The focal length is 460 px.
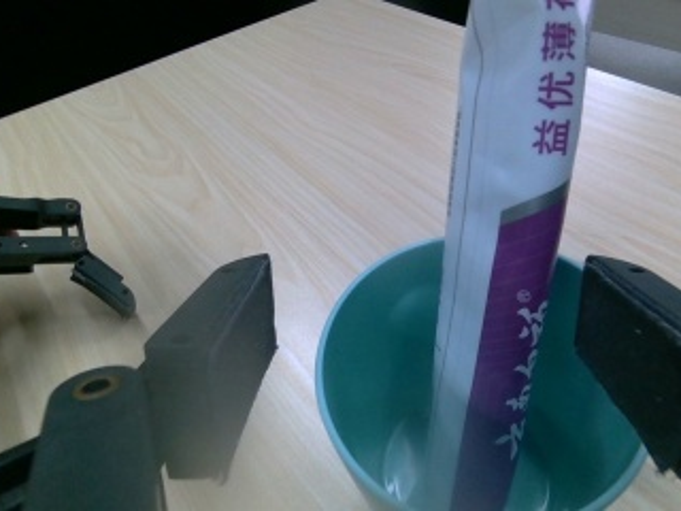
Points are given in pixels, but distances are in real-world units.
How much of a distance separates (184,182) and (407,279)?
0.271 meters

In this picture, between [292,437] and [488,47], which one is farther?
[292,437]

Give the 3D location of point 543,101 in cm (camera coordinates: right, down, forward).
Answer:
(4.5, -3.4, 9.8)

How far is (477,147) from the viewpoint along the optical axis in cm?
11.4

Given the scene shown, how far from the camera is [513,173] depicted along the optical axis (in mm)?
107

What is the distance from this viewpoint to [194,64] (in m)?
0.533

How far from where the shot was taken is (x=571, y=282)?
0.443 feet

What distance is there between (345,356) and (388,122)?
0.285 meters

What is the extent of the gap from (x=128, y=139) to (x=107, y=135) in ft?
0.093

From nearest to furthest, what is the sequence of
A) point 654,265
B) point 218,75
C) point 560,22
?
point 560,22 → point 654,265 → point 218,75

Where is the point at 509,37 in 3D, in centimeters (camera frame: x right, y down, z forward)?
(3.8, -4.9, 10.0)

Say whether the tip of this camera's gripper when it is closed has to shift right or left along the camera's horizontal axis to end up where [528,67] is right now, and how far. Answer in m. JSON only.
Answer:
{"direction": "right", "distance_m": 0.022}

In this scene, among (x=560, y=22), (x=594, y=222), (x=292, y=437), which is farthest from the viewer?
(x=594, y=222)

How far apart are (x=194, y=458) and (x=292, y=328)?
0.186 meters

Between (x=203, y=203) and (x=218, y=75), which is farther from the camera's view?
(x=218, y=75)

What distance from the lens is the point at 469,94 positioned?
4.51 inches

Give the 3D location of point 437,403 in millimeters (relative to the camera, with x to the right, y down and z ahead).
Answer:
(31, 48, 146)

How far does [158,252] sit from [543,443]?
0.260 m

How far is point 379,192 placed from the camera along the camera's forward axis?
328 mm

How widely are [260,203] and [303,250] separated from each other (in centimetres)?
6.4

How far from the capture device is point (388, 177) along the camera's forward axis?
33.9cm

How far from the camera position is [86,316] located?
0.291 m

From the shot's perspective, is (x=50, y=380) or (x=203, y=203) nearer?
(x=50, y=380)

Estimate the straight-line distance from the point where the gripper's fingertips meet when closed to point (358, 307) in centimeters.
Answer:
4.1

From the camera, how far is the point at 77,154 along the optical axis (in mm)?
433

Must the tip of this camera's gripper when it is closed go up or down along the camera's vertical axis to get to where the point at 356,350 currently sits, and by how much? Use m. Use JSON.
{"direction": "down", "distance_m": 0.025}

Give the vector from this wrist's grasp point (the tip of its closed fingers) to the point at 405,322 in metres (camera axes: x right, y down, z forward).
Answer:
(0.004, 0.018, 0.057)
